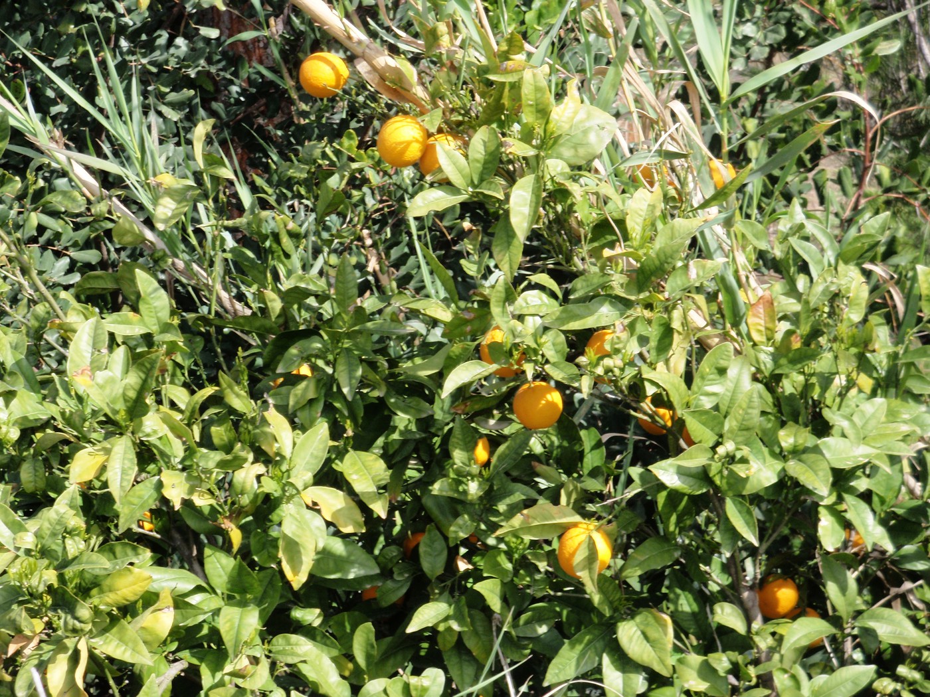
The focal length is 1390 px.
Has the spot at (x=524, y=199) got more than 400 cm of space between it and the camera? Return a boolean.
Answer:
false
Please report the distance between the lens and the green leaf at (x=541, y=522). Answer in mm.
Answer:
1814
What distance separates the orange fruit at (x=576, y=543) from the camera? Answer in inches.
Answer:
71.4
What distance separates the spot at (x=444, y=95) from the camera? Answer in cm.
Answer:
188.6
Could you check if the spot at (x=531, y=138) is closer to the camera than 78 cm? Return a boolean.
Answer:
false
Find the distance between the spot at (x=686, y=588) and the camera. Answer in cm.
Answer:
197.6
